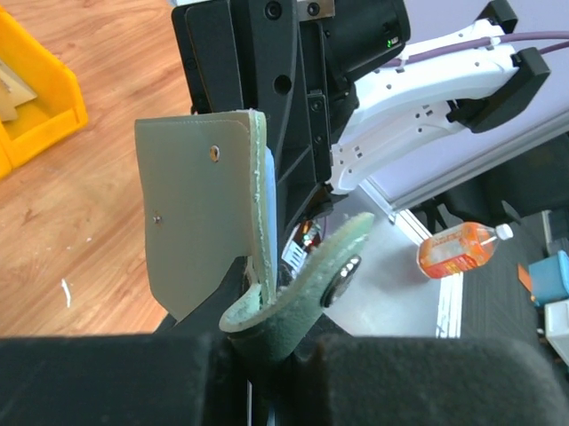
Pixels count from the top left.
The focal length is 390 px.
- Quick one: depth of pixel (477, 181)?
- about 97.9 inches
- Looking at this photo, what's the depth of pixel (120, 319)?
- about 17.8 inches
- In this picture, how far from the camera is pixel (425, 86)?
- about 14.0 inches
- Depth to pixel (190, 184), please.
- about 6.0 inches
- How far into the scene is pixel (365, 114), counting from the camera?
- about 13.6 inches
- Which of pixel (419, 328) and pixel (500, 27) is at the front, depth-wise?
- pixel (500, 27)
